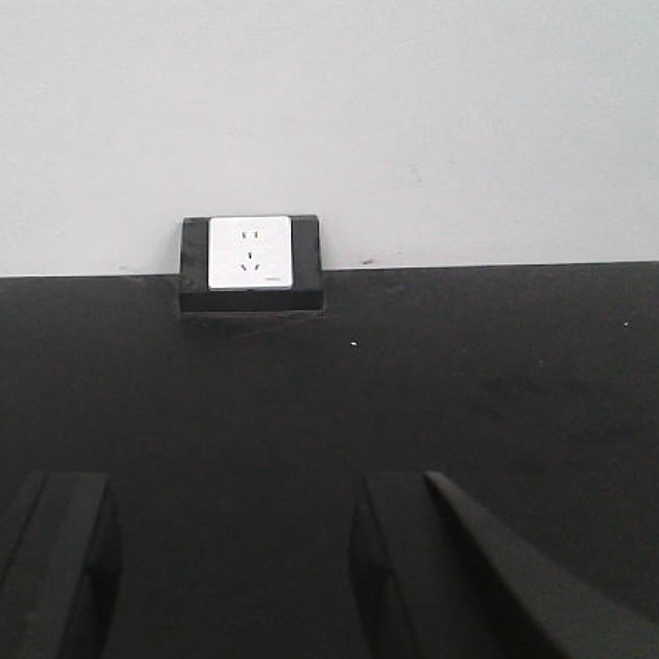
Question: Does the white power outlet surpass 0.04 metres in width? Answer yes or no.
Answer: Yes.

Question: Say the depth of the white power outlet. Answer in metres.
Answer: 0.757

